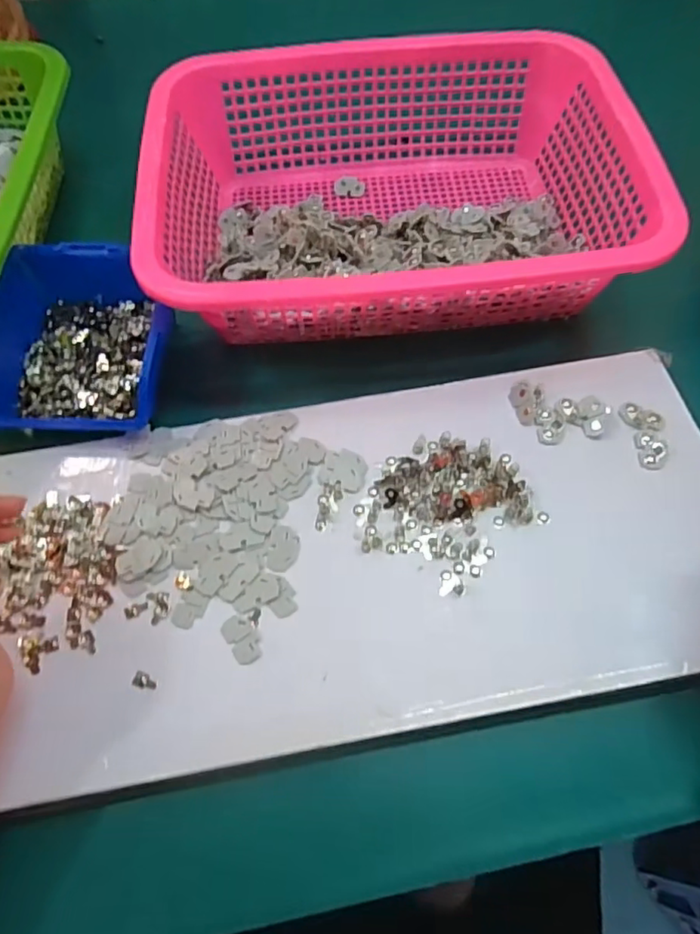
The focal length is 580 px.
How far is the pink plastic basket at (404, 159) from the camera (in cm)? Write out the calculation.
Edges: (131, 216), (673, 176)
Physical size ≈ 42.1 cm
Apparent size = √((673 - 131)² + (216 - 176)²) = 543 px
Depth = focal length × physical size / apparent size = 580 × 42.1 / 543 = 45.0 cm
